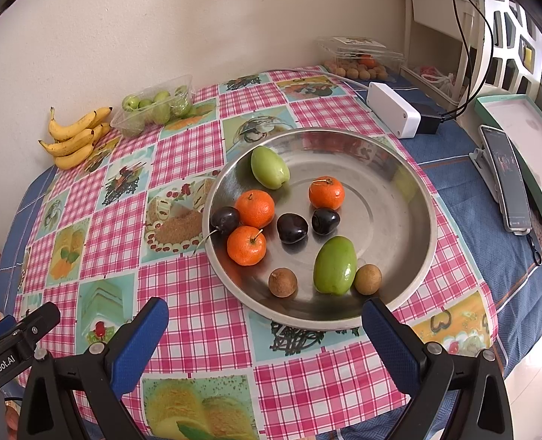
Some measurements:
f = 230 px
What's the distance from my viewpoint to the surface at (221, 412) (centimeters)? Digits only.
13.9
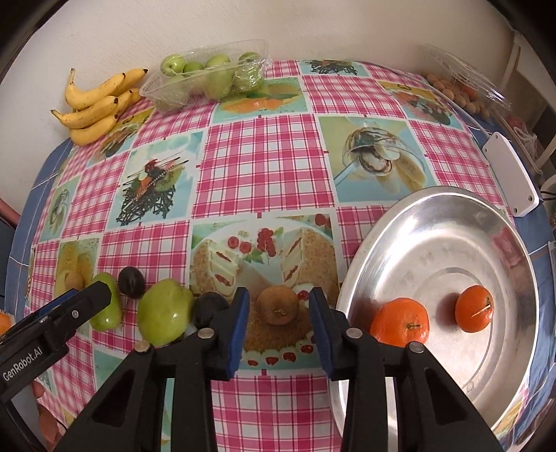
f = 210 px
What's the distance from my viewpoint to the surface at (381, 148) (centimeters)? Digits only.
18.4
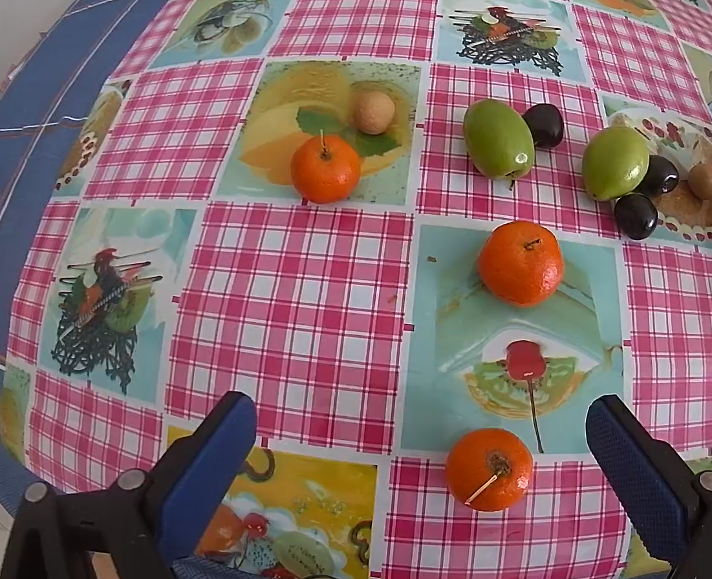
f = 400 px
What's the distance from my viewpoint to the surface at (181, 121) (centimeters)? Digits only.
24.7
